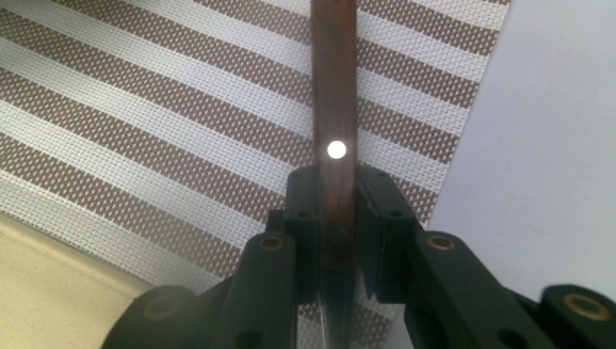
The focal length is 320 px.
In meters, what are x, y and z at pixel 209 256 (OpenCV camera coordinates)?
(-0.034, 0.029, 0.109)

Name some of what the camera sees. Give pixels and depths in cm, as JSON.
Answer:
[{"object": "dark wooden handle", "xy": [334, 87], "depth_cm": 8.5}]

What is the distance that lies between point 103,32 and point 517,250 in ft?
0.571

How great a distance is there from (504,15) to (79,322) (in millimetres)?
187

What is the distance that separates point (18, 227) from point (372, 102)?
13.3 centimetres

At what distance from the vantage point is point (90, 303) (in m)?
0.104

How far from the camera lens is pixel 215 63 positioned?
0.397ft

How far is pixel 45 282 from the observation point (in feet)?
0.348

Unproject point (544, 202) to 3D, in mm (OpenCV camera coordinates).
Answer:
(81, 10, 108)

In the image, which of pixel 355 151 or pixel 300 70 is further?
pixel 300 70

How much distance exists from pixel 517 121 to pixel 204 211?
117 millimetres

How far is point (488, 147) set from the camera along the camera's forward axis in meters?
0.112

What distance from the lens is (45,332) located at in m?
0.104

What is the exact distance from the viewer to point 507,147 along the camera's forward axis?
0.365ft

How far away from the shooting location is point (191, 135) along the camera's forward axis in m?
0.117

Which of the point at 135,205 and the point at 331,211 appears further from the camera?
the point at 135,205

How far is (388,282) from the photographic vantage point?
0.072m
